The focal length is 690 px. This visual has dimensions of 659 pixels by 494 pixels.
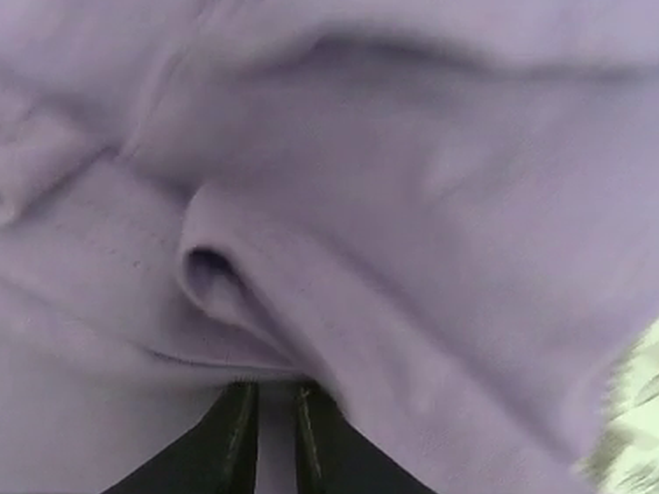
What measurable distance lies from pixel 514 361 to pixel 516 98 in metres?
0.05

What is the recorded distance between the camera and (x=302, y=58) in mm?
128

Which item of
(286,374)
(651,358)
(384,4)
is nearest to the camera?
(384,4)

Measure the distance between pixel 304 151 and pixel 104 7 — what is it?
47mm

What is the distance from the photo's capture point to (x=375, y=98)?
0.433ft

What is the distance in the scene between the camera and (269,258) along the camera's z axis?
5.32 inches

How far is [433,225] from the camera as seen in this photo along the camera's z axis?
135 mm

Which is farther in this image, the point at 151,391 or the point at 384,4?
the point at 151,391

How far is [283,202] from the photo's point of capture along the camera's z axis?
0.14m

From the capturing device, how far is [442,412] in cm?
13.8

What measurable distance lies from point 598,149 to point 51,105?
105mm

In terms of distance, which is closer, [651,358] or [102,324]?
[102,324]

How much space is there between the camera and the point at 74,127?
133mm

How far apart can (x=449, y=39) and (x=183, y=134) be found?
5.2 cm

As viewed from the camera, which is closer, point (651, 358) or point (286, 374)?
point (286, 374)

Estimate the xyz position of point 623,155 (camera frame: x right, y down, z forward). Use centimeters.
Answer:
(5.5, -1.7, 13.5)

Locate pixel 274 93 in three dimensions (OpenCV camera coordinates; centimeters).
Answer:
(-1.1, -2.9, 13.1)

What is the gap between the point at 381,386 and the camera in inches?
5.35

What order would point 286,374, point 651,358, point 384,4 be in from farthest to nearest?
point 651,358
point 286,374
point 384,4

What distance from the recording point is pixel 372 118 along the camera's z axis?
5.23 inches

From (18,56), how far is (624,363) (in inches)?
5.71

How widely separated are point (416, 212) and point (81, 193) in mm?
66

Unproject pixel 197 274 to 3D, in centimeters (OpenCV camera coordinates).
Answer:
(-2.6, 0.5, 13.4)
